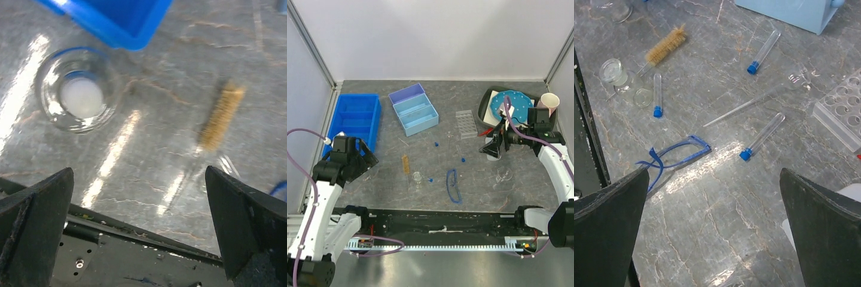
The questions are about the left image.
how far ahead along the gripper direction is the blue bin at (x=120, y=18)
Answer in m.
Approx. 0.170 m.
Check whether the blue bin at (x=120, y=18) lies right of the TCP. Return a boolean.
False
